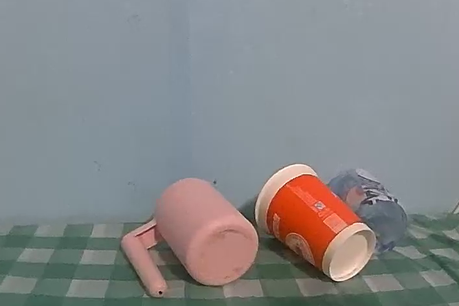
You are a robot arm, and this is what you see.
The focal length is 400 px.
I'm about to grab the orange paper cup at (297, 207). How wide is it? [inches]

Approximately 2.7 in

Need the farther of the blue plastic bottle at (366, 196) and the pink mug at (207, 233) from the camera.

The blue plastic bottle

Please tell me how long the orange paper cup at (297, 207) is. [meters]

Approximately 0.132 m

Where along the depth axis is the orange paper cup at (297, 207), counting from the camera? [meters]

Approximately 0.383 m

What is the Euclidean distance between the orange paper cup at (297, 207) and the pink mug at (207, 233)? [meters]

Approximately 0.102 m

